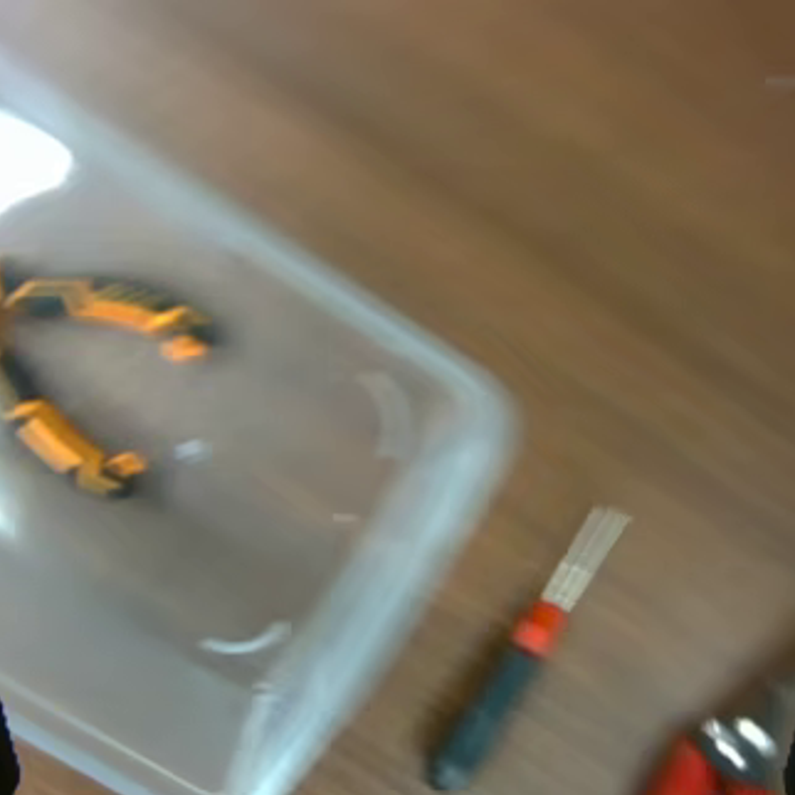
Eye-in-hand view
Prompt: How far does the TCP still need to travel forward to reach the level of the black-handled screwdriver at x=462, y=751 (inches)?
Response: about 7.7 in

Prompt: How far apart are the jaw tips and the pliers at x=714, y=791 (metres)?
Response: about 0.335 m

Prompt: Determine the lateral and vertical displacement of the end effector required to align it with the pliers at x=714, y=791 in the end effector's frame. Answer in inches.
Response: 5.6 in to the right / 9.0 in down

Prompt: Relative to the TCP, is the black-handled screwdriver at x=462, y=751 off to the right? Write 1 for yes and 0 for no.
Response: 1

